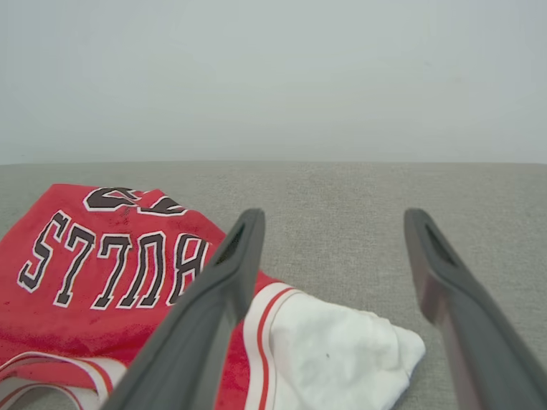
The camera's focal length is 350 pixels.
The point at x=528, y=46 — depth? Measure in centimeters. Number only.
49
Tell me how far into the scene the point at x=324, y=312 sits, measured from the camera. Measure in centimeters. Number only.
21
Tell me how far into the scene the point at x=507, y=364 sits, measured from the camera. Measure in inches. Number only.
2
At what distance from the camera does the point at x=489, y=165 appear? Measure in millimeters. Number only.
442
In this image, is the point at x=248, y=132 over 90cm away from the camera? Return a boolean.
False
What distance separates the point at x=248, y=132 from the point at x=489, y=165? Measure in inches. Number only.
17
